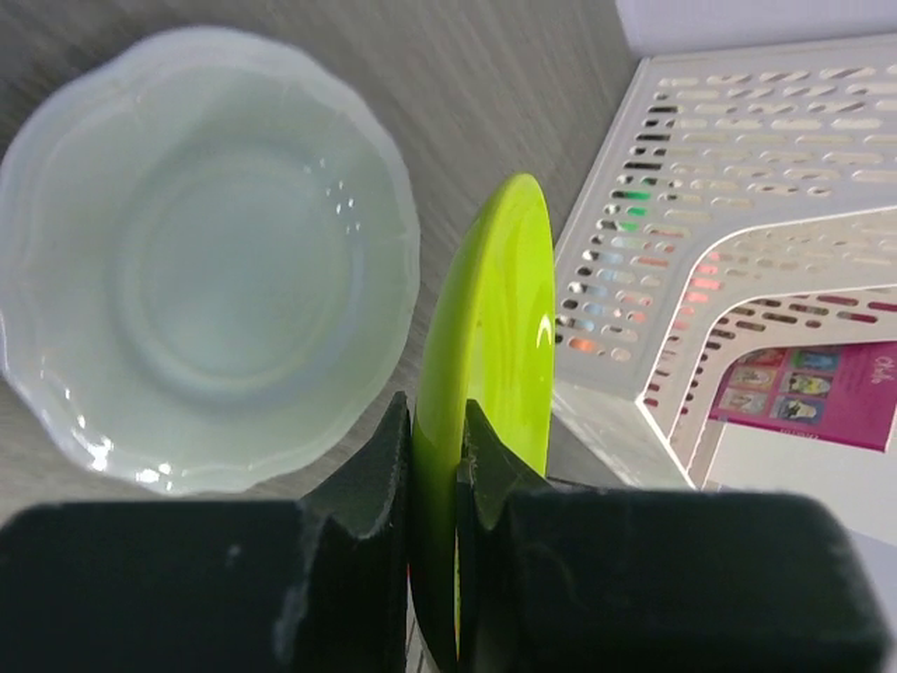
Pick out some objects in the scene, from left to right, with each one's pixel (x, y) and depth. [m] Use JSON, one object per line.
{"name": "white scalloped plate", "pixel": [209, 254], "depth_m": 0.187}
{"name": "white plastic basket", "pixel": [721, 181], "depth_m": 0.328}
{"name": "pink box", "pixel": [847, 396], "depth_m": 0.382}

